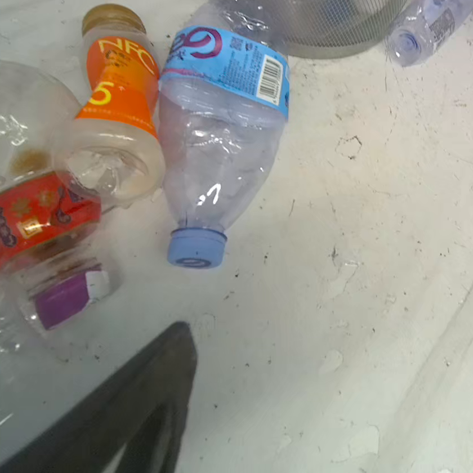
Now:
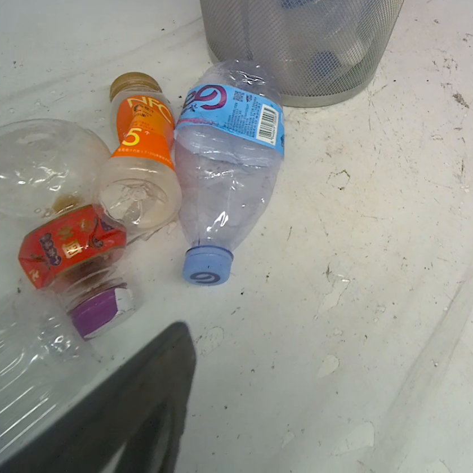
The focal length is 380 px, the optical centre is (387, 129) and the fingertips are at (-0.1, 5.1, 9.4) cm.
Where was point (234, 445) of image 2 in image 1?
[224, 449]
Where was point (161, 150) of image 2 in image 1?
[140, 110]
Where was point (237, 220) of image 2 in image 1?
[233, 191]
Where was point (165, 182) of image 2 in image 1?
[144, 151]
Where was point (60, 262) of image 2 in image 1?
[16, 242]
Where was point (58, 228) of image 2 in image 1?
[12, 201]
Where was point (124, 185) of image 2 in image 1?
[94, 152]
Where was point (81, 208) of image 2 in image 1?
[43, 175]
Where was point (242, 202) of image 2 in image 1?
[238, 174]
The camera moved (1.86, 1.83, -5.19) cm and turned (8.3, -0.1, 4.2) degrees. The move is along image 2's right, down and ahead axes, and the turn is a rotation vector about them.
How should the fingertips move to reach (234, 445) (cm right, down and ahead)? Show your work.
Same point in image 1: (224, 449)
Lens distortion: small
Without the rotation = (224, 449) rotated by (-8.3, 0.1, -4.2) degrees = (229, 570)
Shift in y = 570 - 445 = 125 px
Pixels from centre = 570 - 129 = 441 px
Depth = (focal length · move down - pixels from centre · move ahead) / shift = (380 · 1.83 - 441 · (-5.19)) / 125 = (695.4 - (-2288.79)) / 125 = 2984.19 / 125 = 23.9 cm
Right of the camera ≈ -9.6 cm
Down from the camera ≈ 18.7 cm
From the fingertips = (right, down, depth) - fingertips = (-9.6, 18.7, 23.9) - (-0.1, 5.1, 9.4) = (-9.5, 13.6, 14.5) cm
Is that point where the fingertips would close? no
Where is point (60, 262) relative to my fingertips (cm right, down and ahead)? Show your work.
Same point in image 1: (16, 242)
Lens distortion: small
Without the rotation = (16, 242) rotated by (-8.3, 0.1, -4.2) degrees = (6, 334)
Shift in y = 334 - 262 = 72 px
Pixels from centre = 334 - 129 = 205 px
Depth = (focal length · move down - pixels from centre · move ahead) / shift = (380 · 1.83 - 205 · (-5.19)) / 72 = (695.4 - (-1063.95)) / 72 = 1759.35 / 72 = 24.4 cm
Right of the camera ≈ -21.0 cm
Down from the camera ≈ 8.0 cm
From the fingertips = (right, down, depth) - fingertips = (-21.0, 8.0, 24.4) - (-0.1, 5.1, 9.4) = (-20.9, 2.9, 15.0) cm
Is that point where the fingertips would close? no
